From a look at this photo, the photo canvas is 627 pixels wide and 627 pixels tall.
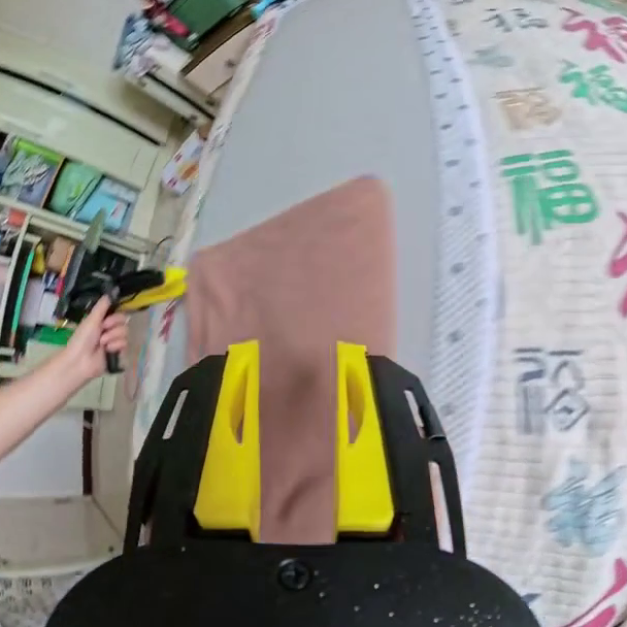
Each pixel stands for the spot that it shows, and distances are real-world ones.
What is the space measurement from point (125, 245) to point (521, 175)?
2429mm

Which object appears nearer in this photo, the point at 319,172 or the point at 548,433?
the point at 548,433

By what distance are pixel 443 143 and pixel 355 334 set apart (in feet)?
0.930

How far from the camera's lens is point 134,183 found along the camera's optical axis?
2.104m

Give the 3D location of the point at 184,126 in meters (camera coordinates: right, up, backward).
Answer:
(-1.200, 1.829, -2.378)

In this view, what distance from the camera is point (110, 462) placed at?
1.902 meters

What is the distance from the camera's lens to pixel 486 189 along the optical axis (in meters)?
0.297

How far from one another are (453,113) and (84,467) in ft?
11.350

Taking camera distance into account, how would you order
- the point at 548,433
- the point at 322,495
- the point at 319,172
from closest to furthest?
the point at 548,433, the point at 322,495, the point at 319,172

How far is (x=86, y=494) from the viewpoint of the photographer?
6.712ft

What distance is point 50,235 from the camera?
1.643 meters

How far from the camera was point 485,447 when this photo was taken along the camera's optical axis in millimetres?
233

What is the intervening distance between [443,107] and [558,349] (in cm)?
35.7

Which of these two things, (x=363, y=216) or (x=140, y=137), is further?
(x=140, y=137)

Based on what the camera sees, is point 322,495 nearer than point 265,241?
Yes

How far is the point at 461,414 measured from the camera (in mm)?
254

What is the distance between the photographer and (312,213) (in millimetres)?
420

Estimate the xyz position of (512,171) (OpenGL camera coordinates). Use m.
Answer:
(0.231, 0.173, -0.282)

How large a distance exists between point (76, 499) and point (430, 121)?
11.822 ft

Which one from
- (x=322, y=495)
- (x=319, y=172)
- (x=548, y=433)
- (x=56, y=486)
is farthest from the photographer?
(x=56, y=486)

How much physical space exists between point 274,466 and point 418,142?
47.5cm

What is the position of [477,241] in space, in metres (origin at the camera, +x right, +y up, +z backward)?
(0.178, 0.082, -0.291)

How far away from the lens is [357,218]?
0.375m
